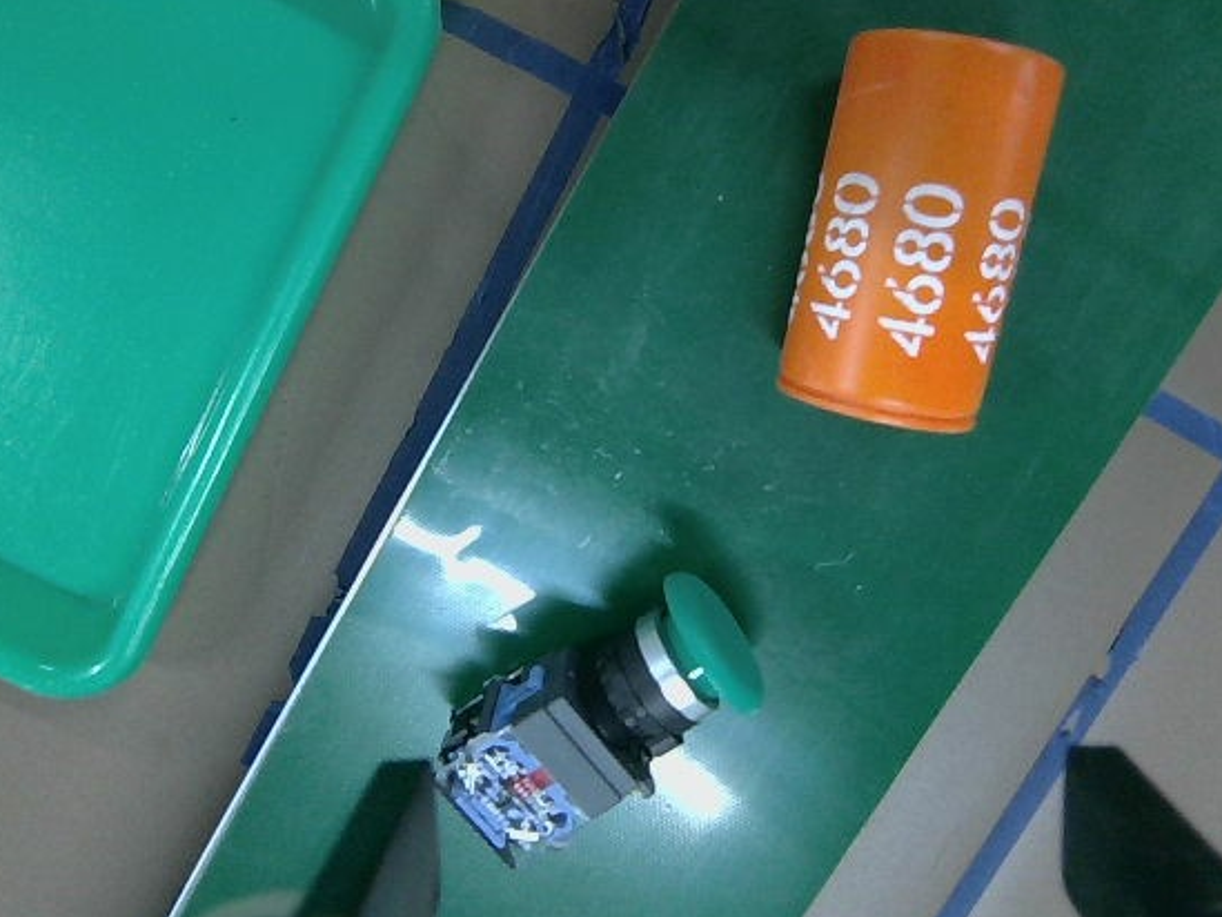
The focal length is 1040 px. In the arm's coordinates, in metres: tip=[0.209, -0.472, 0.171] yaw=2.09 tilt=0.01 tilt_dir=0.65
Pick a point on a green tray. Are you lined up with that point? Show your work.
Green tray: pixel (188, 47)
Spot straight below the gripper: (713, 584)
Gap right in the image ≈ -0.149 m
Gap up in the image ≈ 0.148 m
Image right, in the arm's axes = (cos(yaw), sin(yaw)) = (cos(2.09), sin(2.09)) = (-0.496, 0.868)
Image up, in the arm's axes = (-sin(yaw), cos(yaw)) = (-0.868, -0.496)
Move = gap right × image right + gap up × image up = -0.149 × (-0.496, 0.868) + 0.148 × (-0.868, -0.496) = (-0.055, -0.203) m
New position = tip + move = (0.209, -0.472) + (-0.055, -0.203) = (0.154, -0.675) m
Distance to move = √((-0.055)² + (-0.203)²) = 0.210 m
Lined up (within 0.02 m)? 0.210 ≥ 0.02, so no
